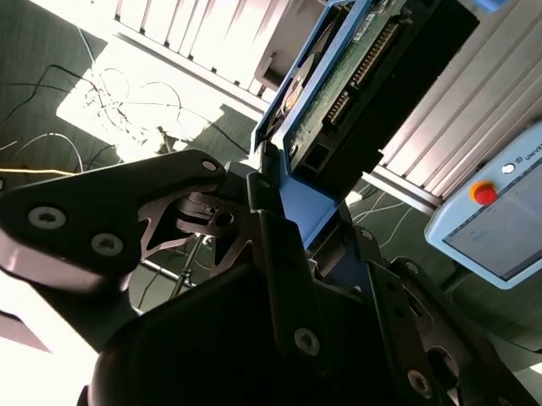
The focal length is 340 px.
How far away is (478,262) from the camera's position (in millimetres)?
611

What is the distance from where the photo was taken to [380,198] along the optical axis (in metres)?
1.575

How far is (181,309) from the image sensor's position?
6.9 centimetres

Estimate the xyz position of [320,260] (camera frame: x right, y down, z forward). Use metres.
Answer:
(0.020, 0.024, 0.133)

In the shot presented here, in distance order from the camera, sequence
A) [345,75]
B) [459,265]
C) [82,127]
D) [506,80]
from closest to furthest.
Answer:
[345,75], [506,80], [82,127], [459,265]

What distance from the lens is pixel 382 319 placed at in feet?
0.285

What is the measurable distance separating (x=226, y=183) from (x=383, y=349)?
6.8 centimetres

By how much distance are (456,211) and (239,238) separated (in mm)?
557

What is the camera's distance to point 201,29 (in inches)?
19.32

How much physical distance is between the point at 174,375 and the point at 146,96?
1.554m

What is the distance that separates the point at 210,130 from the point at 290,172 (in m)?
1.417

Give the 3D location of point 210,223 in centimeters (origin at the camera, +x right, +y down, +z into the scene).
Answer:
(-1.9, 0.7, 11.0)

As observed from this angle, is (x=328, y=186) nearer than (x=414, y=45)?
No

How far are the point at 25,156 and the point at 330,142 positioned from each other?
1.970m

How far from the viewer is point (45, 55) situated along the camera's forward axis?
1384 mm

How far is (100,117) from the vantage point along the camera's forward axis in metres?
1.505

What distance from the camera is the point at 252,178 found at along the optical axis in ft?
0.392

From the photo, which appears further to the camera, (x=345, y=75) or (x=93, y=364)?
(x=345, y=75)

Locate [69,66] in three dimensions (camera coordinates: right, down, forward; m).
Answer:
(-0.845, -0.571, 1.399)

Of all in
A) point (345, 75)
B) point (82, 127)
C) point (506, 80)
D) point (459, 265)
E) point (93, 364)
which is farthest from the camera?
point (459, 265)

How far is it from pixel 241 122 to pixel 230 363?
1449 millimetres

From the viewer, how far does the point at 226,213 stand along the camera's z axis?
4.40 inches
